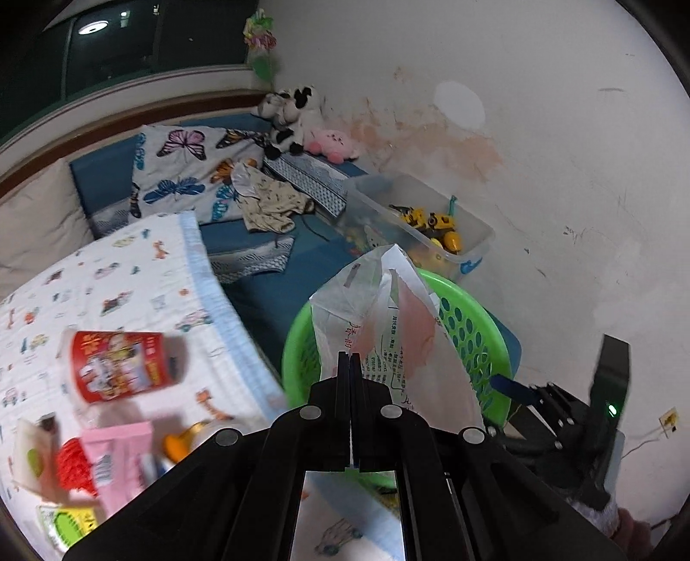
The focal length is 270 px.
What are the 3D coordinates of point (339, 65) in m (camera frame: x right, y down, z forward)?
(-0.022, -1.023, 0.867)

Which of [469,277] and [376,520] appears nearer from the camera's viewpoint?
[376,520]

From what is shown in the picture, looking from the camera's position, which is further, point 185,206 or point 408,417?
point 185,206

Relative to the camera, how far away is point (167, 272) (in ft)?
1.076

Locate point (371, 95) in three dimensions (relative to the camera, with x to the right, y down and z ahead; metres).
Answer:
(0.109, -0.798, 0.850)

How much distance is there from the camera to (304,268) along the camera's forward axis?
0.821 m

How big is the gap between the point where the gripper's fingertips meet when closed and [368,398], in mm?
41

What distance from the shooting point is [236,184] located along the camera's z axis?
3.021 ft

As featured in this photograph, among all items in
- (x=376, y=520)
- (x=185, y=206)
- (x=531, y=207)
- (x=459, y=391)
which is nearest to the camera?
(x=459, y=391)

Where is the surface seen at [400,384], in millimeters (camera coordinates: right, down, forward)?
(30, 47, 132)

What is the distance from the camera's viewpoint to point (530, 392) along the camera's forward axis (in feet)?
0.662

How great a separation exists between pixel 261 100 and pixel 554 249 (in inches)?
63.40

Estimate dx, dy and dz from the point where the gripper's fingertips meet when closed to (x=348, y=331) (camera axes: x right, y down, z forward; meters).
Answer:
(0.003, -0.014, 0.015)

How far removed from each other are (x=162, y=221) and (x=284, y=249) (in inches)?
18.31

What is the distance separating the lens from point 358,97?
89.4cm

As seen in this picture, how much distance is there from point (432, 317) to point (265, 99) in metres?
1.363

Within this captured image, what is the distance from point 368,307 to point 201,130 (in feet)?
3.753

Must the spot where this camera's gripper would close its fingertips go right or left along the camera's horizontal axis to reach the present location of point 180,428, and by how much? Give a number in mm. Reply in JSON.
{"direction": "left", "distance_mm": 161}

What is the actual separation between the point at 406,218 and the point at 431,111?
44.1 cm

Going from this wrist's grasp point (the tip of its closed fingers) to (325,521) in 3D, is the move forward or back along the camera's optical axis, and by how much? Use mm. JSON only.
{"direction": "forward", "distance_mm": 41}

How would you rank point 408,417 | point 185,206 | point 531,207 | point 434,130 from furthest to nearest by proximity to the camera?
point 185,206, point 434,130, point 531,207, point 408,417

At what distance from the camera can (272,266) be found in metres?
0.779

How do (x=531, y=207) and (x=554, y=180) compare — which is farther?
(x=531, y=207)

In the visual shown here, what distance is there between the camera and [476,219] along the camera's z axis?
772 mm

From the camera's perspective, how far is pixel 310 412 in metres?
0.078

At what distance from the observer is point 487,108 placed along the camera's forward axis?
57.5 centimetres

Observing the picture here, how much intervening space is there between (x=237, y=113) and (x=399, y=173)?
0.859 metres
